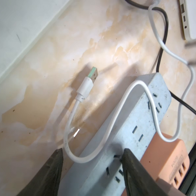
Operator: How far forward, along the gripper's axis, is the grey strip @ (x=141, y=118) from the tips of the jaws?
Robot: 23 mm
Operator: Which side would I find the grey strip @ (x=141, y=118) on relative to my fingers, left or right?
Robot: right
